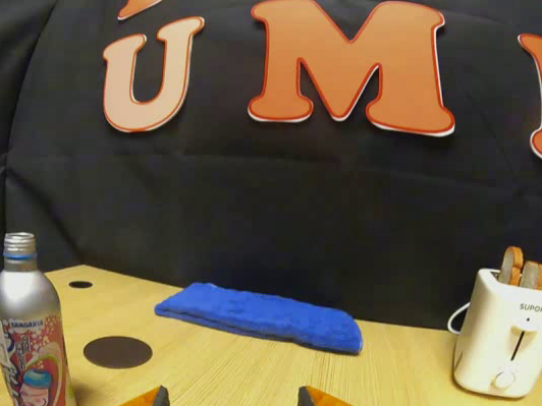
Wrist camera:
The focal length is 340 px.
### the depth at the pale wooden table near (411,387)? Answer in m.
0.33 m, roughly.

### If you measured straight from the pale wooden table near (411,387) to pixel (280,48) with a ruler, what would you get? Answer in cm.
It comes to 67 cm.

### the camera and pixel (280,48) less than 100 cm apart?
yes

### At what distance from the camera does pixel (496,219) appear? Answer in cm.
About 46 cm.

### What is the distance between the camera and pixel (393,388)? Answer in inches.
It's 13 in away.

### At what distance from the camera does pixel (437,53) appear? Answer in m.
0.47 m or so.

